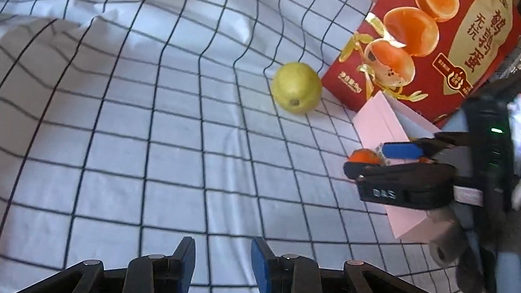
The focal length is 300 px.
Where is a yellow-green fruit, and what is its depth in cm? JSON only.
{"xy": [296, 85], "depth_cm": 30.5}
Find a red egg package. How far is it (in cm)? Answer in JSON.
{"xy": [443, 24], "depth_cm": 28.9}
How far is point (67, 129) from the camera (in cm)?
21.2
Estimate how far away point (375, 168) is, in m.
0.228
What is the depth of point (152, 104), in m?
0.265
